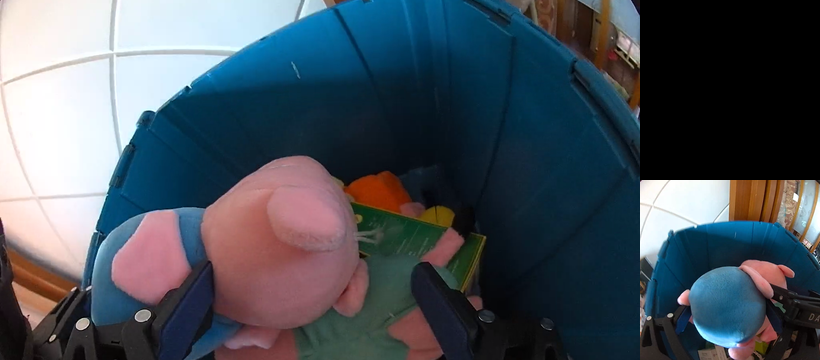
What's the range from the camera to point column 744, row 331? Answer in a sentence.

The camera is separated from point column 744, row 331 by 2.4 inches.

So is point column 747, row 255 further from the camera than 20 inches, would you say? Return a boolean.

False

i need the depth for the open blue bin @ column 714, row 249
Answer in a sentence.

Measured from the camera, the open blue bin @ column 714, row 249 is 11.9 inches away.

